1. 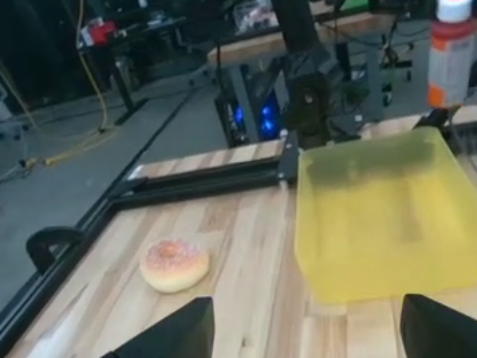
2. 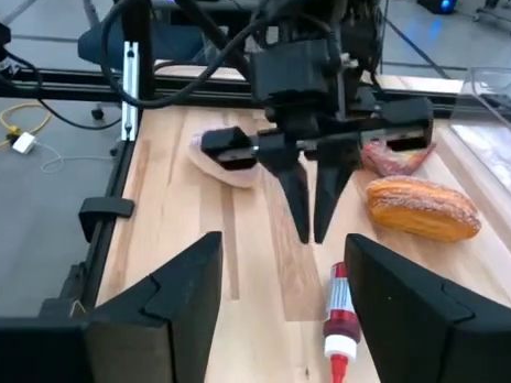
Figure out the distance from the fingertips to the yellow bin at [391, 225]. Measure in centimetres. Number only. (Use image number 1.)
44.9

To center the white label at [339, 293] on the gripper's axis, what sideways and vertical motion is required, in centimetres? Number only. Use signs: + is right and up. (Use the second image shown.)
7.9, -17.3

